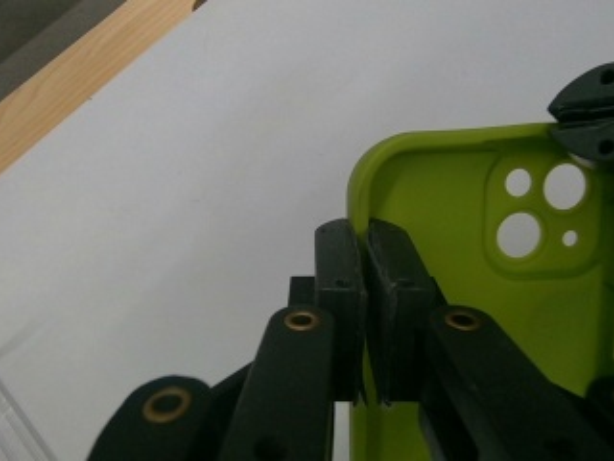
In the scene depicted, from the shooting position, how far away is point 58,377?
250 mm

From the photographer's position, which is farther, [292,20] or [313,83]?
[292,20]

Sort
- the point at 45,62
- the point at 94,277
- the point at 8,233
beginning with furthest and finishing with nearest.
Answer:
the point at 45,62 > the point at 8,233 > the point at 94,277

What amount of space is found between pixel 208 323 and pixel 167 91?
18.8cm

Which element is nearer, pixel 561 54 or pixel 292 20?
pixel 561 54

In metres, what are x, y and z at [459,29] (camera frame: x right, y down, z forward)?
(0.114, -0.150, 0.307)

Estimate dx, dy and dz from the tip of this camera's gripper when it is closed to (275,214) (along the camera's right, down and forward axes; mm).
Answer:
(-33, -18, 157)

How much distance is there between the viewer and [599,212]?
9.6cm

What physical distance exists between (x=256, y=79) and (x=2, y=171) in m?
0.224

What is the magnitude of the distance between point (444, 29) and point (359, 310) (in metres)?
0.305

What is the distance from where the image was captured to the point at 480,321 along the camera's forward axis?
6.5cm

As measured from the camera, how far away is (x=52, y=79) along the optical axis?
379 mm

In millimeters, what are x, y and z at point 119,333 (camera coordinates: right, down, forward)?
(-114, 63, 255)

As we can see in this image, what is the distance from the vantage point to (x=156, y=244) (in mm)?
275

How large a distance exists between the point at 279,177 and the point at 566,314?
0.206m

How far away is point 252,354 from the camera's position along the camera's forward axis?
0.783 feet

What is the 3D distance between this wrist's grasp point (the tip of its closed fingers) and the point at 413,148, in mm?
37

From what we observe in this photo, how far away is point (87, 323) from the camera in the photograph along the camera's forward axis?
0.261 m

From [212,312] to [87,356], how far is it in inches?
3.16

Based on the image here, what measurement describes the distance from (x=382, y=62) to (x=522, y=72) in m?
0.098

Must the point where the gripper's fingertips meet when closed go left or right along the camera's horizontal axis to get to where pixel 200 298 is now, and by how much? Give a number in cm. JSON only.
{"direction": "left", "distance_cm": 7.7}

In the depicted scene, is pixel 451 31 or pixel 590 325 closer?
pixel 590 325

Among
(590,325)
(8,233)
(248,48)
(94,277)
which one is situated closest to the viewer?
(590,325)

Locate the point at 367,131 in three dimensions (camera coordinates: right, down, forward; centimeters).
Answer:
(4.2, -6.8, 28.5)

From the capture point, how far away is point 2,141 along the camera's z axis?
359 mm

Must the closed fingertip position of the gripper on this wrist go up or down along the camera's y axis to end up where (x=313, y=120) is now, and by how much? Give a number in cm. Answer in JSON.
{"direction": "up", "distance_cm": 8.5}

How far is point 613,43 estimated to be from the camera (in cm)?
28.2
